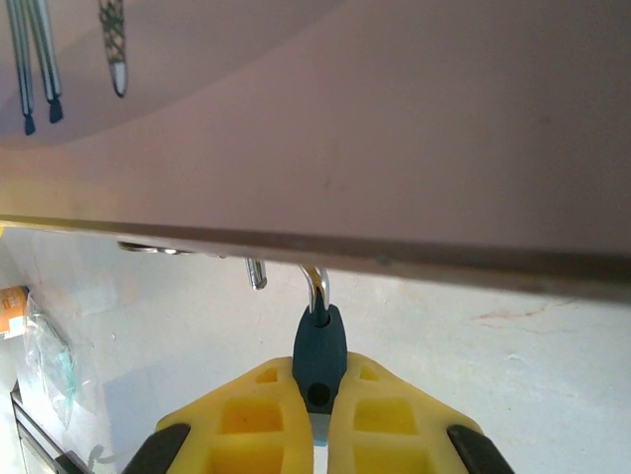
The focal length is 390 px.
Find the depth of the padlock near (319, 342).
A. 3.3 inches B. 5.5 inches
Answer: A
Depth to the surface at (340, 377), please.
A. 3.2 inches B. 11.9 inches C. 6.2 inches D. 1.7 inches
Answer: A
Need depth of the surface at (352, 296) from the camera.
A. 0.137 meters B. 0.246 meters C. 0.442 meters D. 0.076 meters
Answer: A
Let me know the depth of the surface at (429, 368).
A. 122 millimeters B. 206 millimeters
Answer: A
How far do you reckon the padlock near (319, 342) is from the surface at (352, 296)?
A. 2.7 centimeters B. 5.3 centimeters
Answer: B
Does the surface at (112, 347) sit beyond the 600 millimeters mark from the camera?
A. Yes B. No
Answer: B
